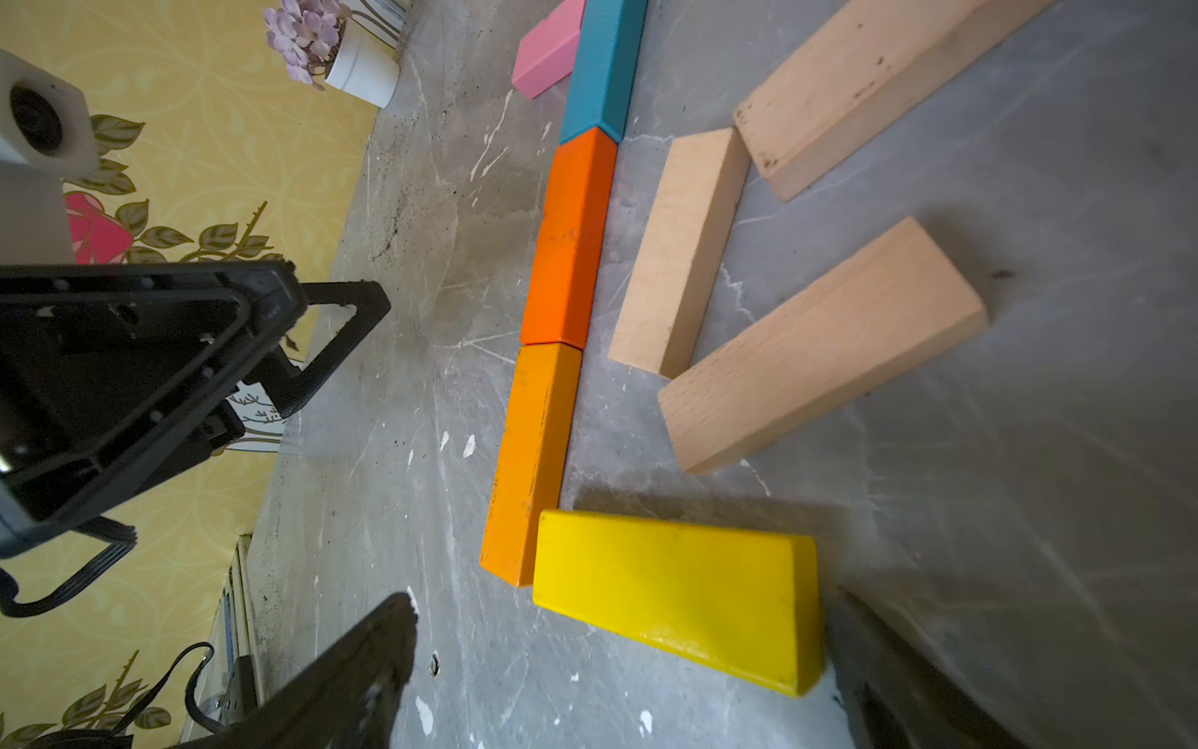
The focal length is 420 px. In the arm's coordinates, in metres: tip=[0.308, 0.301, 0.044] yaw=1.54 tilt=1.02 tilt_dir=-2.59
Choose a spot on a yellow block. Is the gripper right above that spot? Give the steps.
Yellow block: pixel (675, 585)
Going straight down, the gripper lands at: (671, 606)
Gap right in the picture ≈ 0.002 m
Gap up in the picture ≈ 0.005 m
Picture right, in the arm's axes = (cos(yaw), sin(yaw)) = (cos(1.54), sin(1.54)) = (0.031, 1.000)
Picture up, in the arm's axes = (-sin(yaw), cos(yaw)) = (-1.000, 0.031)
Move = gap right × picture right + gap up × picture up = 0.002 × (0.031, 1.000) + 0.005 × (-1.000, 0.031) = (-0.005, 0.002) m
New position = tip + move = (0.308, 0.301) + (-0.005, 0.002) = (0.303, 0.303) m
Distance to move = √((-0.005)² + 0.002²) = 0.005 m
Lined up (within 0.02 m)? 0.005 < 0.02, so yes
